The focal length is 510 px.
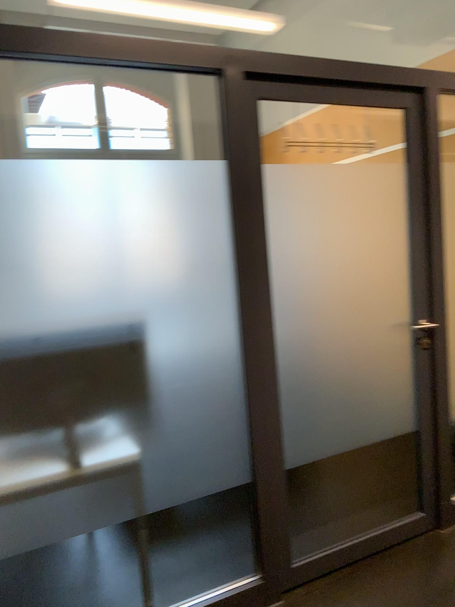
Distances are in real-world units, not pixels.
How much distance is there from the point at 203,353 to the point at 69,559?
4.30 ft

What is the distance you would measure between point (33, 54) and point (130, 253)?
663mm

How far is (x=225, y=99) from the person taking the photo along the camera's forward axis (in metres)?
1.80

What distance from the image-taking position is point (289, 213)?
78.8 inches

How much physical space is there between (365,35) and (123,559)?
3975mm

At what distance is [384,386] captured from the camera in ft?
7.50

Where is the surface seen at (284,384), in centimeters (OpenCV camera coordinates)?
(23, 33, 204)

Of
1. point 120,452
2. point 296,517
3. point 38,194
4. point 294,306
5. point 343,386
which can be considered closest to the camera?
point 38,194

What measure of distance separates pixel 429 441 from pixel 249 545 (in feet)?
3.23

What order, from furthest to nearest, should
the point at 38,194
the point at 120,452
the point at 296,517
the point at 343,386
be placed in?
1. the point at 296,517
2. the point at 343,386
3. the point at 120,452
4. the point at 38,194

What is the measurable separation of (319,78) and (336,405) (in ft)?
4.41

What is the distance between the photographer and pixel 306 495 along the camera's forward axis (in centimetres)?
282

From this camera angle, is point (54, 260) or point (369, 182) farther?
point (369, 182)

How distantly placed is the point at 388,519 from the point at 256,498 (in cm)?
84

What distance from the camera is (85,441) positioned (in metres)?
1.68

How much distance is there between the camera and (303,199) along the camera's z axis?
2.02 m

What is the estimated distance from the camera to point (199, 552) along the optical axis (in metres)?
2.36

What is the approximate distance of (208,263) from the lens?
184 centimetres

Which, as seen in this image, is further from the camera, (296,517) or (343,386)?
(296,517)

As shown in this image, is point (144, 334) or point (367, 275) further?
point (367, 275)

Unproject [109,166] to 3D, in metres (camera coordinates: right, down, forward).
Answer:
(-0.39, -0.44, 1.65)

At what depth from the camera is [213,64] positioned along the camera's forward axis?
69.8 inches

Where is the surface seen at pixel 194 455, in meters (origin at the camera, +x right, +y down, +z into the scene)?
(-0.13, 0.56, 1.86)
